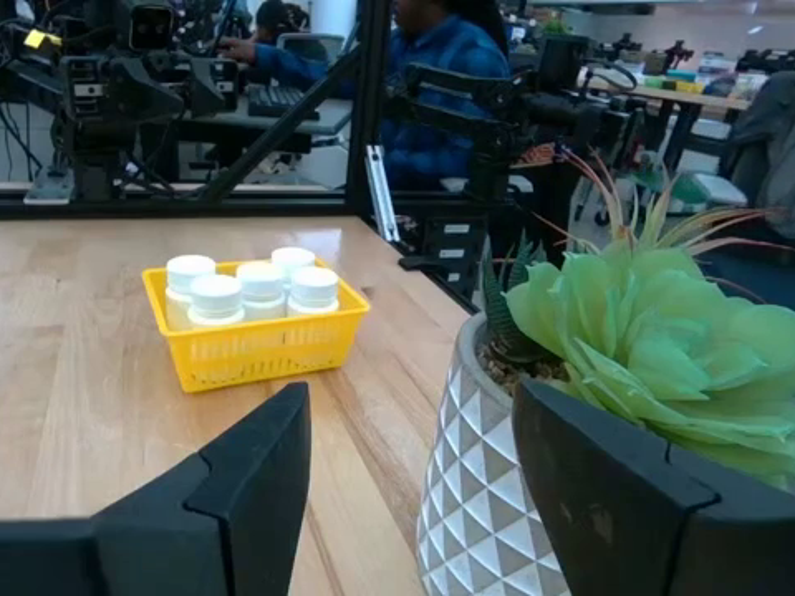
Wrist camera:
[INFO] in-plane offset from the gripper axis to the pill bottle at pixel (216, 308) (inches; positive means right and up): (-4, -3)
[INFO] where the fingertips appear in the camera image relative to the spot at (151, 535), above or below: above
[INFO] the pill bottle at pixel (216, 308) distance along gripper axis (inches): 10
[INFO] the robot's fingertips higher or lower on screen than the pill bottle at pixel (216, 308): lower
